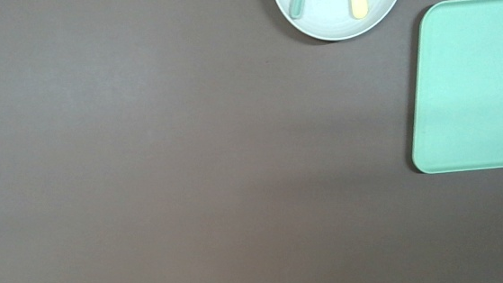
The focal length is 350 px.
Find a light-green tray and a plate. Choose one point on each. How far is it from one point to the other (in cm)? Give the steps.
Light-green tray: at (458, 131), depth ≈ 57.5 cm
Plate: at (327, 20), depth ≈ 53.2 cm
Gap in the image plane ≈ 28.2 cm
Depth gap = 57.5 - 53.2 = 4.3 cm
Distance = √(gap in the image plane² + depth gap²) = √(28.2² + 4.3²) = 28.5 cm
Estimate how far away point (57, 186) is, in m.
0.594
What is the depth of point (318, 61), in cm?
54.9
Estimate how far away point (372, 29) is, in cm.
53.8
